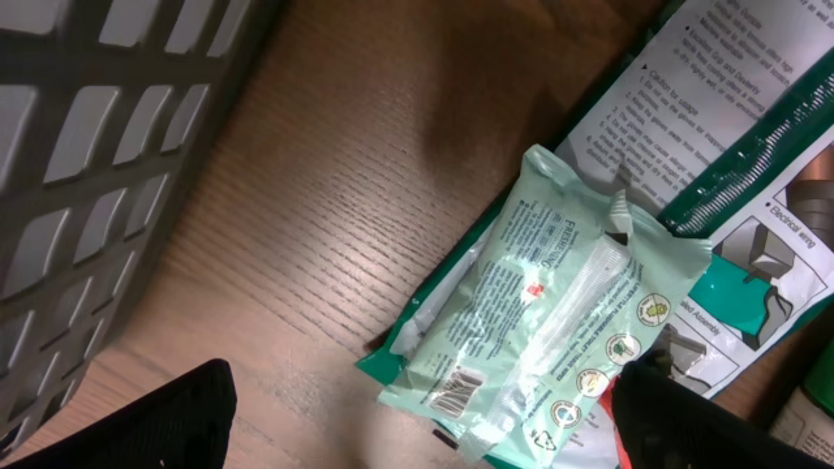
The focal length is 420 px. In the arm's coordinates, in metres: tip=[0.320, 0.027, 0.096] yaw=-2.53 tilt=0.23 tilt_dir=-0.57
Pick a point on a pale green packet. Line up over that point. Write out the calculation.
Pale green packet: at (557, 308)
Going straight down, the gripper lands at: (438, 251)
Error right in the picture ≈ 0.048 m
Error up in the picture ≈ -0.012 m
Picture right, in the arm's axes = (cos(yaw), sin(yaw)) = (cos(-2.53), sin(-2.53)) = (-0.819, -0.574)
Picture up, in the arm's axes = (-sin(yaw), cos(yaw)) = (0.574, -0.819)
Move = error right × picture right + error up × picture up = 0.048 × (-0.819, -0.574) + (-0.012) × (0.574, -0.819) = (-0.046, -0.018) m
Goal = tip + move = (0.320, 0.027) + (-0.046, -0.018) = (0.274, 0.009) m
Distance to move = √((-0.046)² + (-0.018)²) = 0.049 m
Already lined up (within 0.02 m)? 0.049 ≥ 0.02, so no
